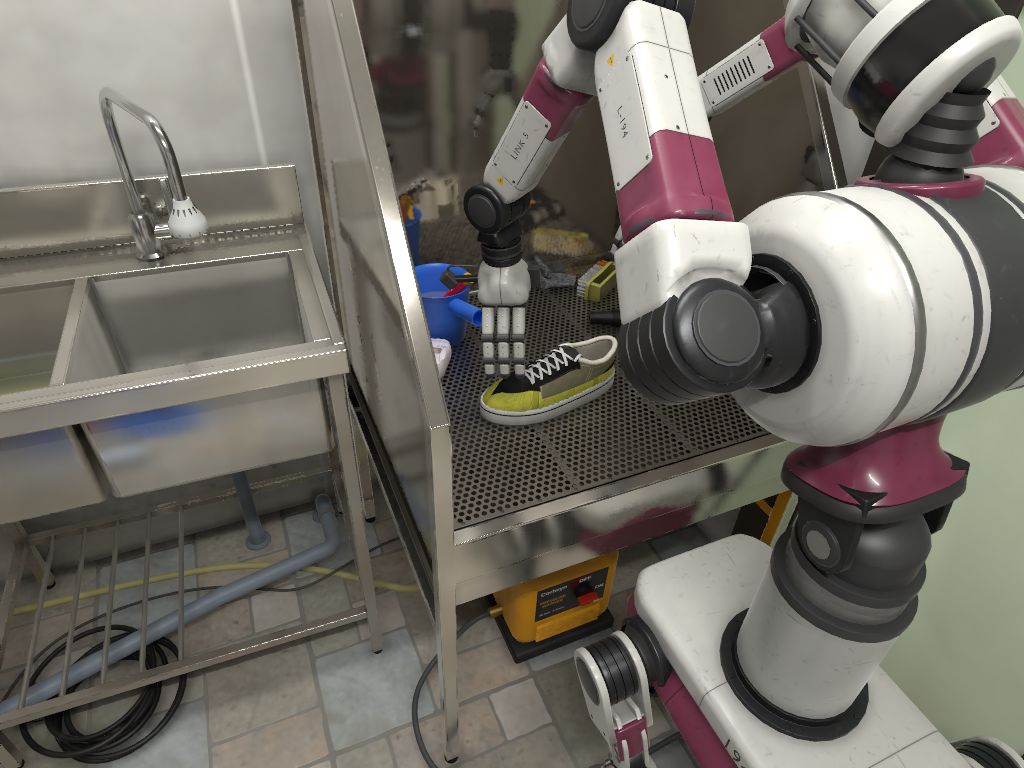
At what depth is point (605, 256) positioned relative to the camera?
161.4cm

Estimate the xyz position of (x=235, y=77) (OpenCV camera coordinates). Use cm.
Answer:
(-50.3, -55.8, 120.3)

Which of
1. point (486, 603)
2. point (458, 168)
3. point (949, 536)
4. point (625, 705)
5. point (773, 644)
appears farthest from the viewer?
point (486, 603)

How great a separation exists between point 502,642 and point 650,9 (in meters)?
1.348

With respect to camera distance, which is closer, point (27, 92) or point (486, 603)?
point (27, 92)

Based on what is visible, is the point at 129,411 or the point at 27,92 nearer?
the point at 129,411

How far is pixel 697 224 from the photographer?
1.774 ft

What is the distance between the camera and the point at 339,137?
974 mm

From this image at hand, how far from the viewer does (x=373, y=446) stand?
1.418 m

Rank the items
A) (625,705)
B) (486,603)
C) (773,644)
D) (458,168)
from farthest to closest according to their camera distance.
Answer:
(486,603) > (458,168) > (625,705) > (773,644)

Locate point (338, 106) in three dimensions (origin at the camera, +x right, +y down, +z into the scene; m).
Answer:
(-0.244, -0.390, 0.929)

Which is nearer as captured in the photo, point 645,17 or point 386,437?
point 645,17

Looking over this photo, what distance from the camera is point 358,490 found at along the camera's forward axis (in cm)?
119.4

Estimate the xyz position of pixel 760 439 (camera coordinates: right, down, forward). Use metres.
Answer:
(0.426, 0.095, 1.135)

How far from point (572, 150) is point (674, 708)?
1078 mm

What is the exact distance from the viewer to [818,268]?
53.5 centimetres

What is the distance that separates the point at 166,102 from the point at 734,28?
1.008 meters

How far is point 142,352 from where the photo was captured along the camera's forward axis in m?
1.271

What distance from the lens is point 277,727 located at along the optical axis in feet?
4.522

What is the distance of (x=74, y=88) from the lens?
44.02 inches

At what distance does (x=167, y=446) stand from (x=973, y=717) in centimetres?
142.3

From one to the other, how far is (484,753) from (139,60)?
1450 millimetres

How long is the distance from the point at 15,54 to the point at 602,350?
3.556 feet
